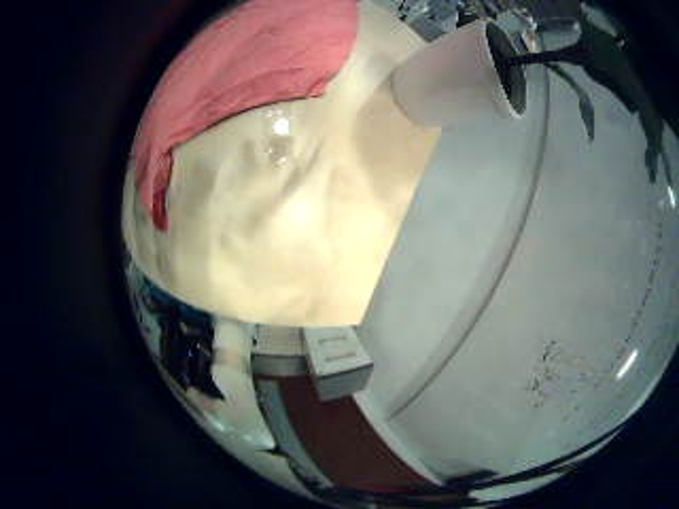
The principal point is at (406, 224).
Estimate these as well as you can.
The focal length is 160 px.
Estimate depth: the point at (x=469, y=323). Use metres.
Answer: 0.615 metres.
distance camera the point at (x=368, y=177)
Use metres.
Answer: 0.299 metres.
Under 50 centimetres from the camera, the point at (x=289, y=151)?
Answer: Yes.
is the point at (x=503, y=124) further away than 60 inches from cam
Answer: No.
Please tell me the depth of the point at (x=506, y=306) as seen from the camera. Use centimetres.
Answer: 52.6 centimetres.
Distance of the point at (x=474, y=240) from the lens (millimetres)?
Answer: 699 millimetres.
